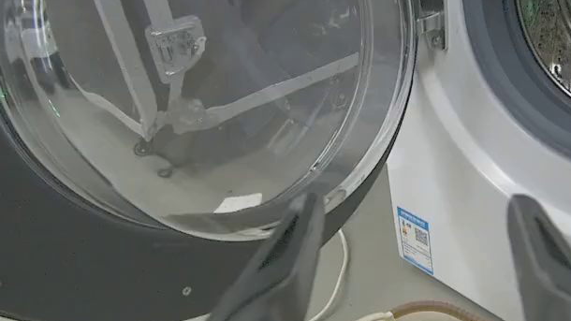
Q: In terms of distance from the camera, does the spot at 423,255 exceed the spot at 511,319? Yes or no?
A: yes
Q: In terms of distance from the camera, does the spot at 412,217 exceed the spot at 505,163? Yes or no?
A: yes
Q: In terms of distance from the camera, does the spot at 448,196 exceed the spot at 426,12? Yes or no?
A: yes
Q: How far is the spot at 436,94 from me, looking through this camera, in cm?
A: 53.9 cm
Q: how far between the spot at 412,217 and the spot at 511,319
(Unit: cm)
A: 20.5 cm
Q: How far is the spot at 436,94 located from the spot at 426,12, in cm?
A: 9.7 cm
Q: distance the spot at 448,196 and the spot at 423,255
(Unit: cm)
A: 15.0 cm
